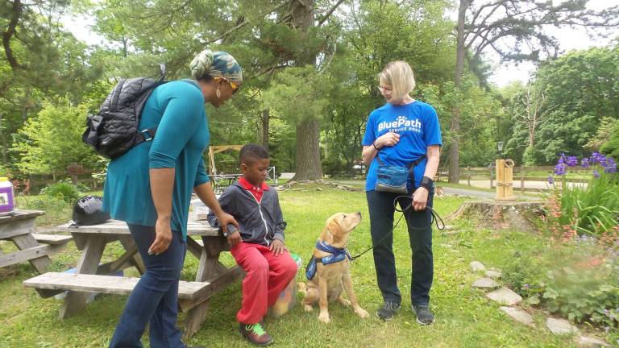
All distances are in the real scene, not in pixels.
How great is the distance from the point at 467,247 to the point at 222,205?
3639 millimetres

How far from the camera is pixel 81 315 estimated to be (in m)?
3.06

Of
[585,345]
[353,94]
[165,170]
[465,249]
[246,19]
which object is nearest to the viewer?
[165,170]

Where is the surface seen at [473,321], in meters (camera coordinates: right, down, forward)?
(1.32, 1.19, 2.89)

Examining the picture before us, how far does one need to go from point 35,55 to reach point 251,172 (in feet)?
30.0

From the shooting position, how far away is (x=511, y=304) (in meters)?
3.09

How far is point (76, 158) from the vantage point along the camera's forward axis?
1988cm

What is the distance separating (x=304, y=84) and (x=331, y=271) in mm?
8603

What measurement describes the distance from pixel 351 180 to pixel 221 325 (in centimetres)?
2369

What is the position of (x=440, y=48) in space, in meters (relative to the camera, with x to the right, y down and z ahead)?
(8.40, -8.03, 23.02)

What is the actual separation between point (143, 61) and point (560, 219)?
12.2 meters

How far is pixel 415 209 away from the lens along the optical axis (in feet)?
9.07

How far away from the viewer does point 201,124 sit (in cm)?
189

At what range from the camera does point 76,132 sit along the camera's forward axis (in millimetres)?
19250

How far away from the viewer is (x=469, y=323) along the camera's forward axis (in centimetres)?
284

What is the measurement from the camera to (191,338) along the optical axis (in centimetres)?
266

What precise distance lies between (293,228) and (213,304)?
10.7ft

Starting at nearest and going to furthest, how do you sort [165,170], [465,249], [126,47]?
1. [165,170]
2. [465,249]
3. [126,47]

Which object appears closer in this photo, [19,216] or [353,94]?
[19,216]

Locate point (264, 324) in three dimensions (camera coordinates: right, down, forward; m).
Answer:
(-0.36, 1.20, 2.86)

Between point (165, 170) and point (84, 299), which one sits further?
point (84, 299)

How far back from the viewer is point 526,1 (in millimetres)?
20656

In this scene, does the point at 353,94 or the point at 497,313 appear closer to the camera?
the point at 497,313
